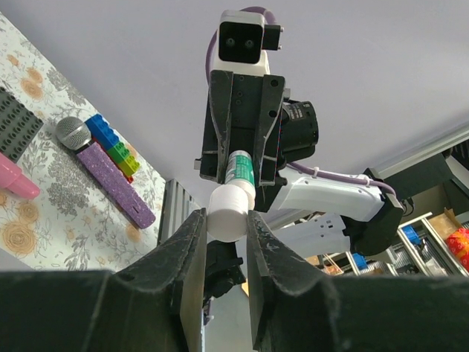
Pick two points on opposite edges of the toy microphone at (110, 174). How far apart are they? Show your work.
Actual size: about 23.9 cm
Opposite edges: (61, 119), (152, 221)
Size in the image = sqrt((152 - 61)^2 + (221 - 119)^2) = 137 px
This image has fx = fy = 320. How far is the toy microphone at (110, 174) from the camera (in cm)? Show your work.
Distance from the camera = focal length * actual size / size in the image = 320 * 23.9 / 137 = 55.8 cm
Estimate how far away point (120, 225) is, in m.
0.573
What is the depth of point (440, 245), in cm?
388.7
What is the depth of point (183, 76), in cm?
69.9
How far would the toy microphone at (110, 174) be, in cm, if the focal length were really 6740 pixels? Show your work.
Distance from the camera = focal length * actual size / size in the image = 6740 * 23.9 / 137 = 1175.8 cm
